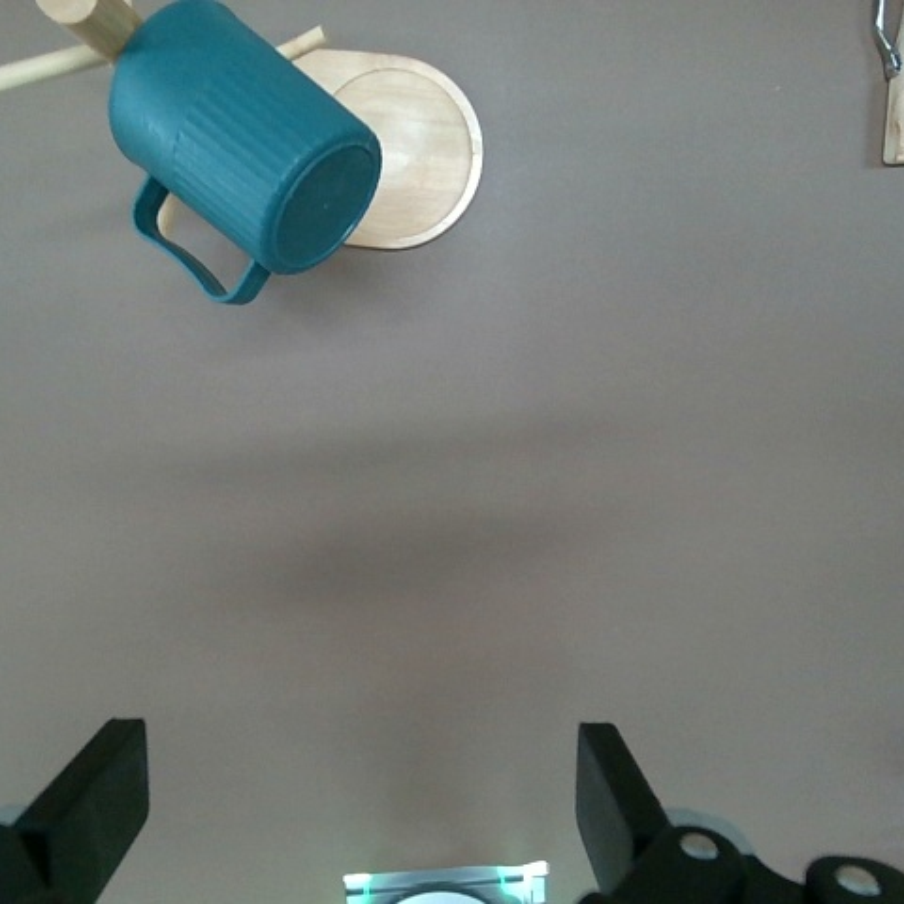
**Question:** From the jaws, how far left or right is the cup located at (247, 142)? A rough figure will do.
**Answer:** Maybe 2 inches left.

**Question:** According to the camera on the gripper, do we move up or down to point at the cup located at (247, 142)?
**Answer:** It's up.

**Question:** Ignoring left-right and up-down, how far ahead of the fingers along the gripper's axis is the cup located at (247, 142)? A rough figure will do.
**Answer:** Around 6 inches forward.

